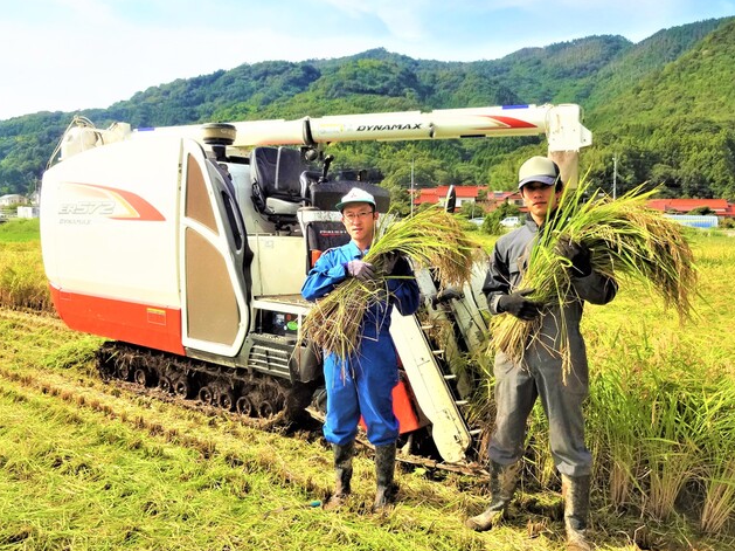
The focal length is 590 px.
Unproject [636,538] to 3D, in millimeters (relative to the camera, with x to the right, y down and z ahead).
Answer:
(1441, 1410, 3199)

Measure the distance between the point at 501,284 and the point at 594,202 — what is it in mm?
648

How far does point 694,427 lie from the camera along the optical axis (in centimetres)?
354

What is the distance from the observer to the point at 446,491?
3.79 meters

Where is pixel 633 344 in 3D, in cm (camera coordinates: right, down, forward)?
(187, 48, 419)

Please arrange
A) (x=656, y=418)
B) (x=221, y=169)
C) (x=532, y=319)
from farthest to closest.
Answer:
1. (x=221, y=169)
2. (x=656, y=418)
3. (x=532, y=319)

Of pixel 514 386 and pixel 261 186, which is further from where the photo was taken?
pixel 261 186

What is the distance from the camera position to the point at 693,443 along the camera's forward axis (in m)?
3.45

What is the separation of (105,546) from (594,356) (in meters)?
3.32

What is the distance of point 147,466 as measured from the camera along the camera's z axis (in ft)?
13.7

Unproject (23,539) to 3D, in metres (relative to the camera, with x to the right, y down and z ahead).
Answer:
(-1.92, 1.48, 3.27)

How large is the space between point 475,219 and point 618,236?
1.97m

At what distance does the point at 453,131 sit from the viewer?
5.23 m

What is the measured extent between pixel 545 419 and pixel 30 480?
137 inches

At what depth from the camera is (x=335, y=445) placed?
11.9 ft

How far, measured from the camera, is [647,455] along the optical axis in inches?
139

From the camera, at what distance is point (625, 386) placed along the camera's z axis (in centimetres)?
374

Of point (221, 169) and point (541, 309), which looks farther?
point (221, 169)

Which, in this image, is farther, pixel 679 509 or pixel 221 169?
pixel 221 169

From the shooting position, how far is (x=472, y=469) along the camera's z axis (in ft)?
12.5

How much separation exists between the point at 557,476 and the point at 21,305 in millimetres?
10950

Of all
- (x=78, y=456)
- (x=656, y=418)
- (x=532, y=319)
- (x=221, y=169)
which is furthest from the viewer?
(x=221, y=169)

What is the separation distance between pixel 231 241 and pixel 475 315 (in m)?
2.07
